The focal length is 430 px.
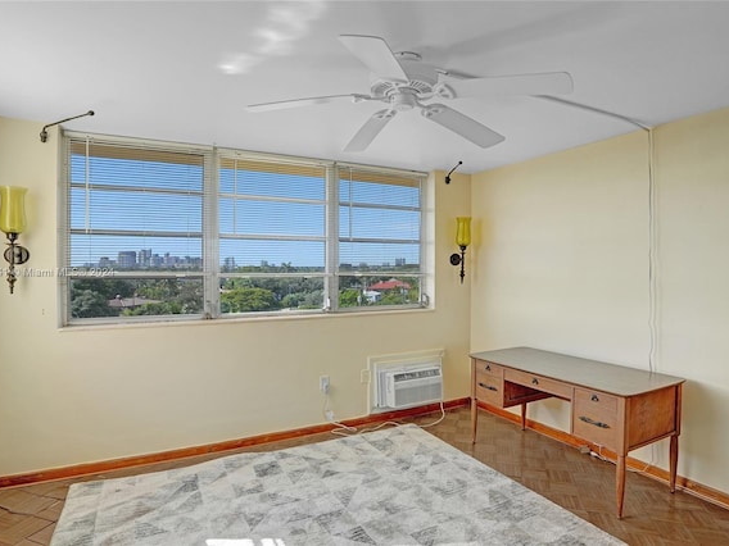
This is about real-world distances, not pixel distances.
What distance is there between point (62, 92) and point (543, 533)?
138 inches

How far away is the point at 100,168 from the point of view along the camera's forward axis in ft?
10.0

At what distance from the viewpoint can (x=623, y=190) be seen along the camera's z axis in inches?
123

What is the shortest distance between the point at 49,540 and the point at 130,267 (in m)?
1.72

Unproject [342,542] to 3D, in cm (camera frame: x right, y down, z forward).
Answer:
(-11, 138, 218)

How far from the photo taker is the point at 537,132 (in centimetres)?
306

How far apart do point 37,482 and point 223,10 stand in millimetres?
3045

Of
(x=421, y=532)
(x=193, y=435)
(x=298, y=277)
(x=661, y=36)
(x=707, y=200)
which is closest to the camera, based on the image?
(x=661, y=36)

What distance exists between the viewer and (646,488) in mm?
2751

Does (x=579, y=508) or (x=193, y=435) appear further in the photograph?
(x=193, y=435)

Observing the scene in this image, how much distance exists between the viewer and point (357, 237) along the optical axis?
4.07m

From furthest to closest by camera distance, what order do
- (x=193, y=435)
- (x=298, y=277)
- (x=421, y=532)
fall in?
(x=298, y=277) > (x=193, y=435) > (x=421, y=532)

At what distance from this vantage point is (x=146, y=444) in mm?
3072

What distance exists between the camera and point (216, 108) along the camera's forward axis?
2580 millimetres

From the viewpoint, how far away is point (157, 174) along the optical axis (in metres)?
3.24

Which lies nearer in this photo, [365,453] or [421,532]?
[421,532]

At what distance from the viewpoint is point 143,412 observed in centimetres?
306

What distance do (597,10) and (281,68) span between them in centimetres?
135

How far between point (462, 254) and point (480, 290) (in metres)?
0.41

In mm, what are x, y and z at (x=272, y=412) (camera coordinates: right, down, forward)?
(-751, 1139, 3501)

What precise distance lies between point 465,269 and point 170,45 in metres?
3.36

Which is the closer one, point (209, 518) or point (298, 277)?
point (209, 518)

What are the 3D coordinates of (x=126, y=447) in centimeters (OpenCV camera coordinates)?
(-168, 124, 301)
